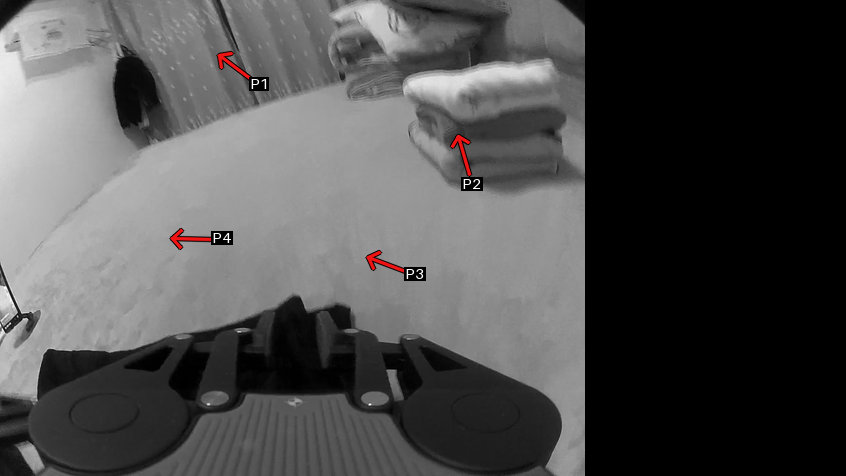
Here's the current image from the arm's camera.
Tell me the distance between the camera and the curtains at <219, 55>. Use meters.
1.993 m.

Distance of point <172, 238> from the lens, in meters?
0.386 m.

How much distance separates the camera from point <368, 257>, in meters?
0.233 m.

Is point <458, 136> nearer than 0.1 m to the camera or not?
No.

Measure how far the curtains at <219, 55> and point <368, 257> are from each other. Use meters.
2.675 m.

